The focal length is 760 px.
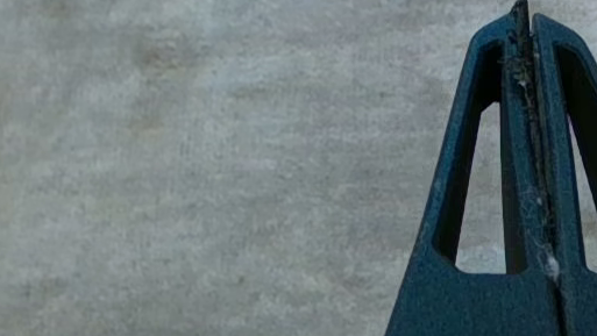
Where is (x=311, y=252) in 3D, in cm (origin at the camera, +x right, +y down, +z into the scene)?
(1.4, 7.5, 69.5)

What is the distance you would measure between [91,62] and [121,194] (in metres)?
0.137

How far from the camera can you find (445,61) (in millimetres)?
683

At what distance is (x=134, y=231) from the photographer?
0.740 m

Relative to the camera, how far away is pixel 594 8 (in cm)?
67.3

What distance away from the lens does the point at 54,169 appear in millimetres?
771

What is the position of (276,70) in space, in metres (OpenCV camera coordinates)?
(-0.020, -0.093, 0.736)

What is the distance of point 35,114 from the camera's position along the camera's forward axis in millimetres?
785

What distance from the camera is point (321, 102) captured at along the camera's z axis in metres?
0.720

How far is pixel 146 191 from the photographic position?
2.443 ft

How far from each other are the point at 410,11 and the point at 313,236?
9.08 inches

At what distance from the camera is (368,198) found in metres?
0.692

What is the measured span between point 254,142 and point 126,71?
148 millimetres

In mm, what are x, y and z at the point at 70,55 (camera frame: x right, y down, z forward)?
(-217, -112, 789)

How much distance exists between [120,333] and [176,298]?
0.056m

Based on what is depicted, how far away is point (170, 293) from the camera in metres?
0.721
